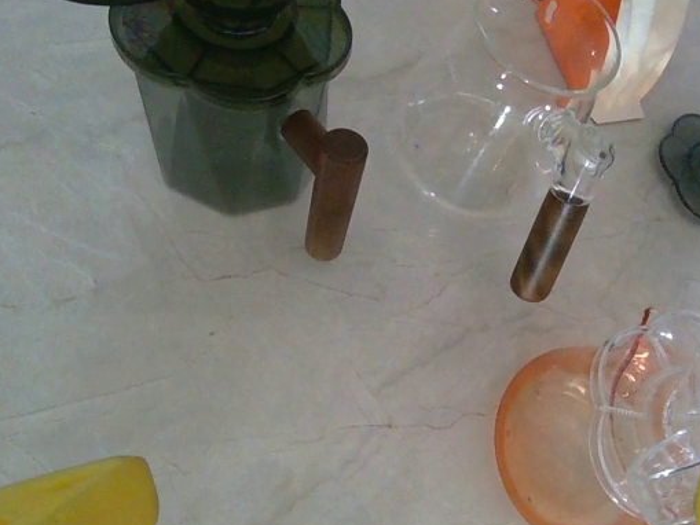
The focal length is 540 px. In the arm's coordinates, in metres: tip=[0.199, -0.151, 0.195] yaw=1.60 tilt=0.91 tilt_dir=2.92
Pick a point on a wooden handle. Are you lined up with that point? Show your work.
Wooden handle: at (337, 187)
Spot straight below the gripper: (306, 507)
Gap right in the picture ≈ -0.005 m, ignoring height (the point only appears right of the landing spot because of the viewpoint)
Gap up in the picture ≈ 0.123 m
Picture right, in the arm's axes = (cos(yaw), sin(yaw)) = (cos(1.60), sin(1.60)) = (-0.029, 1.000)
Picture up, in the arm's axes = (-sin(yaw), cos(yaw)) = (-1.000, -0.029)
Move = gap right × picture right + gap up × picture up = -0.005 × (-0.029, 1.000) + 0.123 × (-1.000, -0.029) = (-0.123, -0.009) m
New position = tip + move = (0.199, -0.151) + (-0.123, -0.009) = (0.076, -0.160) m
Length of the move = √((-0.123)² + (-0.009)²) = 0.123 m
Lined up (within 0.02 m)? 0.123 ≥ 0.02, so no
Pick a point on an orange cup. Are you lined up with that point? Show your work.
Orange cup: at (567, 447)
Spot straight below the gripper: (306, 507)
Gap right in the picture ≈ 0.138 m
Gap up in the picture ≈ 0.031 m
Picture right, in the arm's axes = (cos(yaw), sin(yaw)) = (cos(1.60), sin(1.60)) = (-0.029, 1.000)
Picture up, in the arm's axes = (-sin(yaw), cos(yaw)) = (-1.000, -0.029)
Move = gap right × picture right + gap up × picture up = 0.138 × (-0.029, 1.000) + 0.031 × (-1.000, -0.029) = (-0.035, 0.137) m
New position = tip + move = (0.199, -0.151) + (-0.035, 0.137) = (0.164, -0.014) m
Length of the move = √((-0.035)² + 0.137²) = 0.141 m
Lined up (within 0.02 m)? 0.141 ≥ 0.02, so no
